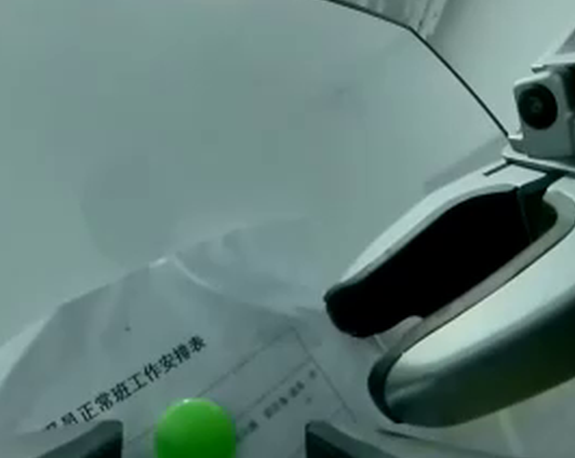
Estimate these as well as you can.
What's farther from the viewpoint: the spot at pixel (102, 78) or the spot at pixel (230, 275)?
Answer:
spot at pixel (102, 78)
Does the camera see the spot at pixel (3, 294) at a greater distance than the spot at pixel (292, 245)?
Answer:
No
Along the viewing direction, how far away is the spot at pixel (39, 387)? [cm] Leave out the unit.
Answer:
8.2
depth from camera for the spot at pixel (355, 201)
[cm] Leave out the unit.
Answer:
21.9
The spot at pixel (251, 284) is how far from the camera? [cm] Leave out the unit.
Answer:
14.6
